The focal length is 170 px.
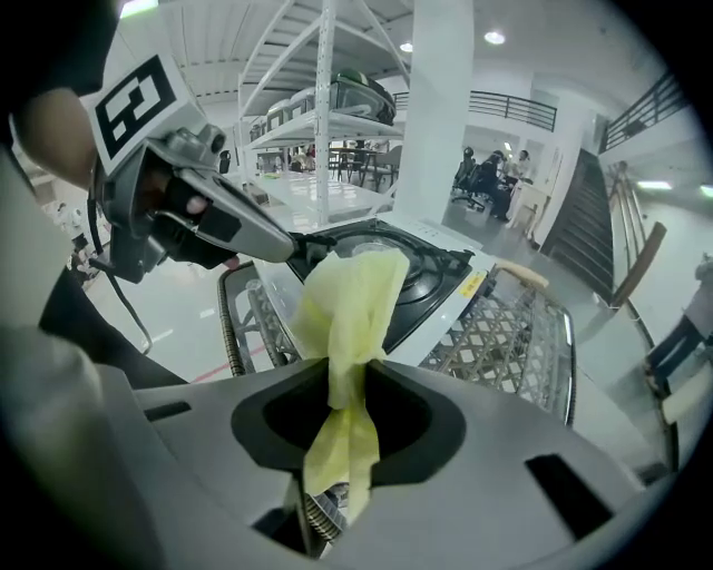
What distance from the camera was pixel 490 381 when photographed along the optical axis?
17.7 centimetres

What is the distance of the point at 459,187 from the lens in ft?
9.450

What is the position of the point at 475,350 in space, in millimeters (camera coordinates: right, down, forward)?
(192, 112, 217)

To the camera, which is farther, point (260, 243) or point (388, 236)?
point (388, 236)

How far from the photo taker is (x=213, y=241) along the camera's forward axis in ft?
0.305

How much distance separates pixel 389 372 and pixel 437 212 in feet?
3.430

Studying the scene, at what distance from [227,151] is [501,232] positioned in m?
4.771

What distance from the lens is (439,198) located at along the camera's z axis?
841mm

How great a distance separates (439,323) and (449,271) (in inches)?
3.79

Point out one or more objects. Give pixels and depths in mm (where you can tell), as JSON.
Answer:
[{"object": "cloth", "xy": [348, 295]}, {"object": "stove", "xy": [419, 274], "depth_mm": 201}]

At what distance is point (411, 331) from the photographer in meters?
0.143

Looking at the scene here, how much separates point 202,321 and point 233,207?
136.5 cm

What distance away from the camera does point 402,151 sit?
72.6 centimetres

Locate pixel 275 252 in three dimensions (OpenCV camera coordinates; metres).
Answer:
(-0.062, -0.021, 0.128)

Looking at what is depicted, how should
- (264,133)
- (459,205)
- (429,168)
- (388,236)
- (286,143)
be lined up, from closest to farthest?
(388,236) → (429,168) → (264,133) → (286,143) → (459,205)

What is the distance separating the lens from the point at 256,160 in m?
1.752

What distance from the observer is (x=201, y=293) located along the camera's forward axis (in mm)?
1149

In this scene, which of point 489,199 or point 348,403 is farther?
point 489,199
